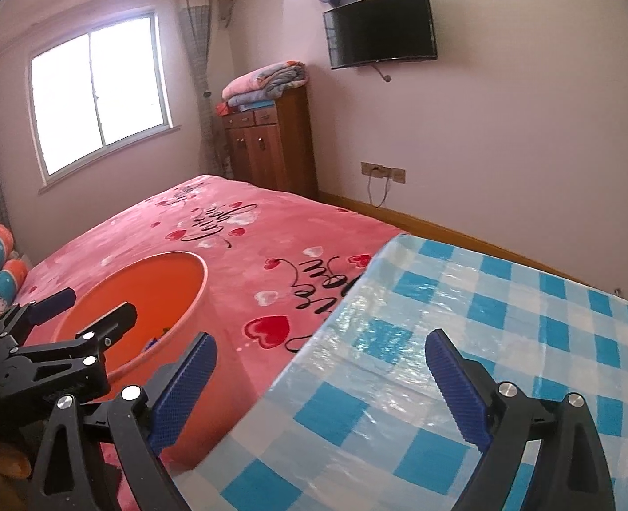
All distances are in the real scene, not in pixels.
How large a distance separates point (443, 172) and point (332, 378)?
56.59 inches

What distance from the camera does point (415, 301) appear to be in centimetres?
35.4

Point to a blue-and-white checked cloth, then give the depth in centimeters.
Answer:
(521, 321), 28.8 centimeters

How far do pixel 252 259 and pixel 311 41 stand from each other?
1.746 m

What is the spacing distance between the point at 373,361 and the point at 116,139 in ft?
9.333

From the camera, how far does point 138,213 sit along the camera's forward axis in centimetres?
128.2

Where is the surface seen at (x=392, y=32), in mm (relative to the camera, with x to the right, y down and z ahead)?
(402, -1178, 1041)

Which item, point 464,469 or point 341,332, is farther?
point 341,332

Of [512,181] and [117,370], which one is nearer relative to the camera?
[117,370]

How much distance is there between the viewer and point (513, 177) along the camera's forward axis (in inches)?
41.77

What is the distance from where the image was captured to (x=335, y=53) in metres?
1.368

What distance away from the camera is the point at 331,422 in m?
0.231

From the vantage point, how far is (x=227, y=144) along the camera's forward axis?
2.416m

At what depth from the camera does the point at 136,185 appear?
2143mm

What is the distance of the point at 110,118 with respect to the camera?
1.808m

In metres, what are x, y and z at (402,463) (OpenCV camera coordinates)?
(0.078, 0.187, 0.185)

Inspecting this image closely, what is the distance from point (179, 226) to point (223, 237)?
0.901 ft

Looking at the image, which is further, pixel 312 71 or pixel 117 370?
pixel 312 71
